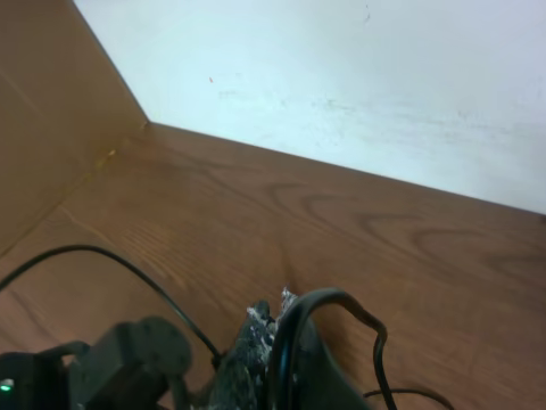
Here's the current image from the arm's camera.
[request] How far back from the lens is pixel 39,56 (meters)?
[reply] about 0.784 m
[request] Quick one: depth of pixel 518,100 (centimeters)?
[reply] about 44.2 cm
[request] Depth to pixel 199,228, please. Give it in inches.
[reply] about 28.6 in
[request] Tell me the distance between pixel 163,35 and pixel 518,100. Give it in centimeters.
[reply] about 63.5 cm
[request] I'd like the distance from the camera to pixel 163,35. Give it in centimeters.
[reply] about 74.0 cm
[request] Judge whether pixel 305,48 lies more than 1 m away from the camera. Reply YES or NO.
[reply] NO
